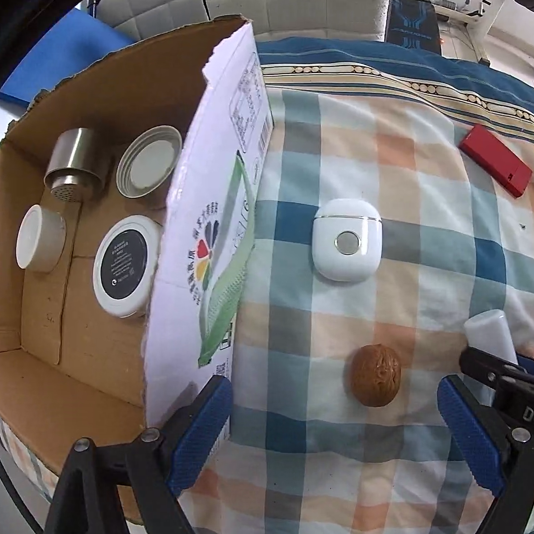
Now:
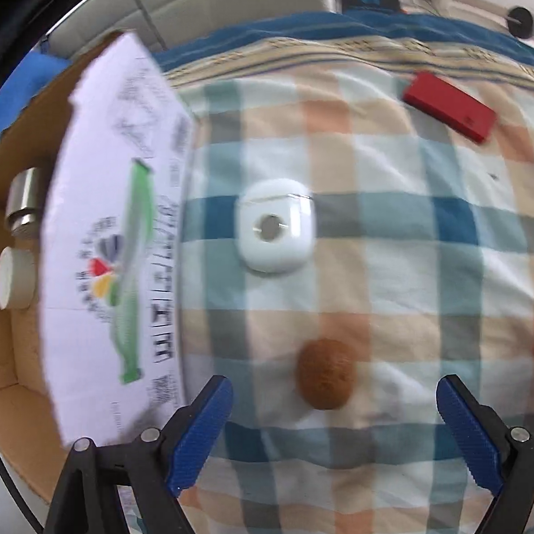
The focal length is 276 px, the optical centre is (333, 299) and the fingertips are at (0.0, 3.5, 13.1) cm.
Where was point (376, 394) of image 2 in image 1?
[411, 397]
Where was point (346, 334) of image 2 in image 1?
[395, 343]
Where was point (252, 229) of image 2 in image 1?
[331, 241]
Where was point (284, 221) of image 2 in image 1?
[360, 239]
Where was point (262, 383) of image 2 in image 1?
[317, 378]
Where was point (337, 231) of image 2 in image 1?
[398, 254]
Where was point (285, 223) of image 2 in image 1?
[360, 241]
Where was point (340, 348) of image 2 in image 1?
[393, 354]
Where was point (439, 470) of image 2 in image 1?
[449, 469]
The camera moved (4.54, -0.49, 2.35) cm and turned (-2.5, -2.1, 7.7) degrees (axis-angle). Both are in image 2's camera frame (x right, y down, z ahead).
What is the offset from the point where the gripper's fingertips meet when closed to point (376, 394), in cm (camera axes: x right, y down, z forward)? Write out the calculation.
Match in image 1: (411, 397)
Lens distortion: too large to triangulate
Depth by eye ≈ 16.4 cm
Right of the camera ≈ 2.7 cm
Down from the camera ≈ 5.9 cm
Offset = (right, down, depth) − fingertips = (2.7, 5.9, 16.4) − (0.0, 3.5, 13.1) = (2.7, 2.4, 3.3) cm
Between the fingers? no
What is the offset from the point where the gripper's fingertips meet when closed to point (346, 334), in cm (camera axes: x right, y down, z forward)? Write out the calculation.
Match in image 1: (395, 343)
Lens distortion: small
Corrected for the turn = (395, 343) rotated by (2.5, 2.1, -7.7) degrees = (410, 322)
Disparity in x = 410 − 346 = 64 px
Pixels from centre = 410 − 333 = 77 px
Depth = (focal length × move right − pixels from centre × move ahead) ÷ disparity = (276 × 4.54 − 77 × 2.35) ÷ 64 = (1253.04 − 180.95) ÷ 64 = 1072.09 ÷ 64 = 16.8 cm
Right of the camera = (x − centre x) × depth ÷ focal length = (346 − 333) × 16.8 ÷ 276 = 0.8 cm
Down from the camera = (y − centre y) × depth ÷ focal length = (334 − 299) × 16.8 ÷ 276 = 2.1 cm
Offset = (right, down, depth) − fingertips = (0.8, 2.1, 16.8) − (0.0, 3.5, 13.1) = (0.8, -1.4, 3.7) cm
Between the fingers? no
